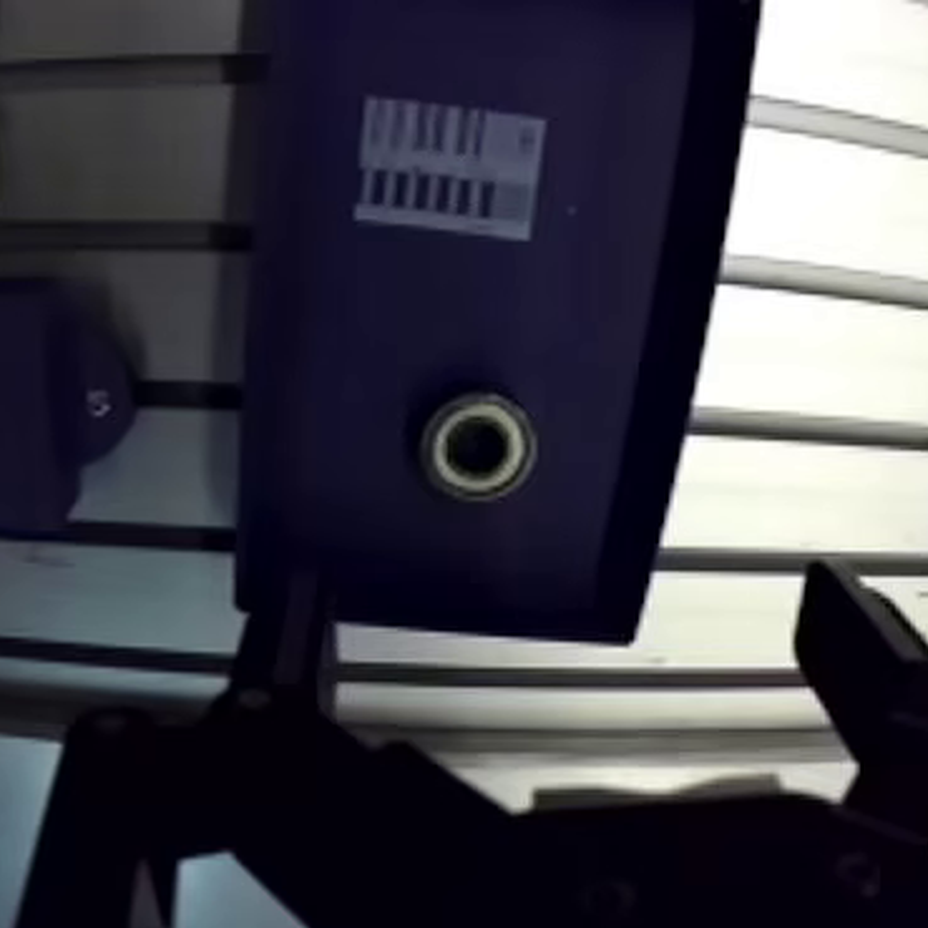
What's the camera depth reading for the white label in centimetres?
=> 26.0
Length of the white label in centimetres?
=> 5.0
